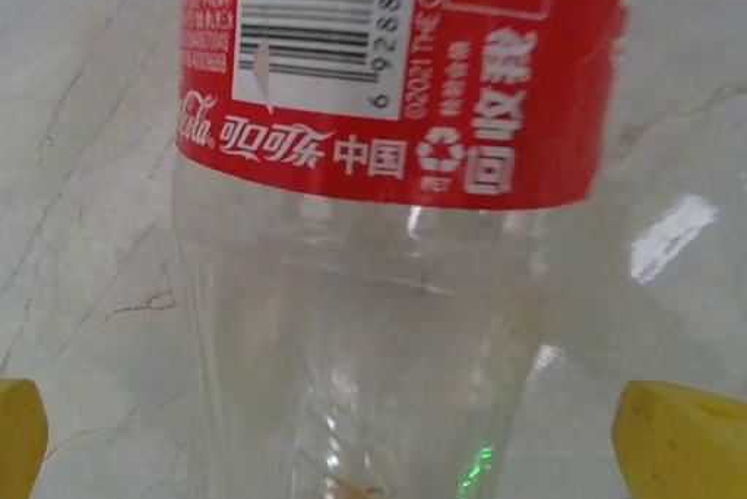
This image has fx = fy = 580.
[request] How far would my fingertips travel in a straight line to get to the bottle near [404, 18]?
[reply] 0.064 meters
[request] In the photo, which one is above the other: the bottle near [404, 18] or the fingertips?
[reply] the bottle near [404, 18]
